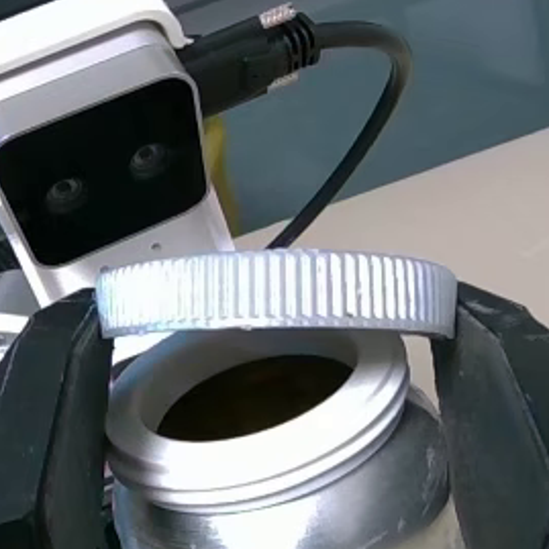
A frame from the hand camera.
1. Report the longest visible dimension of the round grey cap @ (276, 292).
roughly 54 mm
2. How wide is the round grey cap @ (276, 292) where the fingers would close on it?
roughly 11 mm
